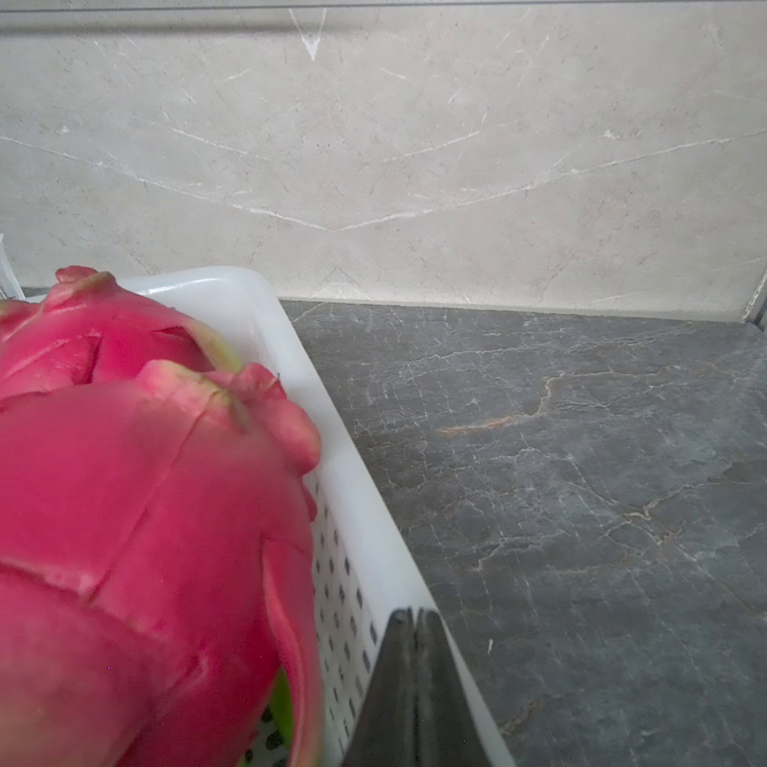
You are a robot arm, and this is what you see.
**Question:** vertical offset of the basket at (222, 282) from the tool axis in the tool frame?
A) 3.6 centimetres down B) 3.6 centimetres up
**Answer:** B

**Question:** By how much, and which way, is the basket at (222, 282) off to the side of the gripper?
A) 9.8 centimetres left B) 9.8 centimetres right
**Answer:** A

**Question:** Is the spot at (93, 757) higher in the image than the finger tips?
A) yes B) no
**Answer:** B

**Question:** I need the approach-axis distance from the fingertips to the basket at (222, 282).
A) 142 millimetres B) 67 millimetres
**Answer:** A

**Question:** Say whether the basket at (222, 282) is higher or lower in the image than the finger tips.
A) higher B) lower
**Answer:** A

